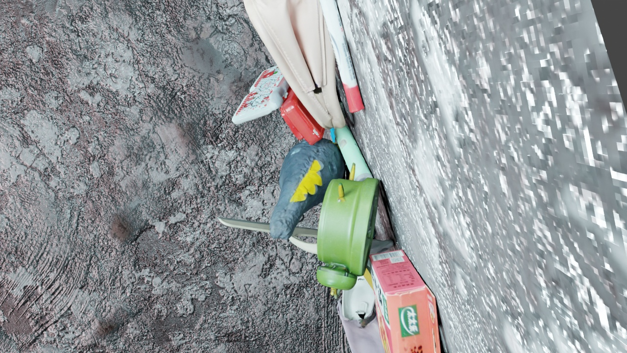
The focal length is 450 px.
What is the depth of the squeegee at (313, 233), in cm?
68.5
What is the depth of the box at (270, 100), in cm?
70.6
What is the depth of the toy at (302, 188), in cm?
71.0
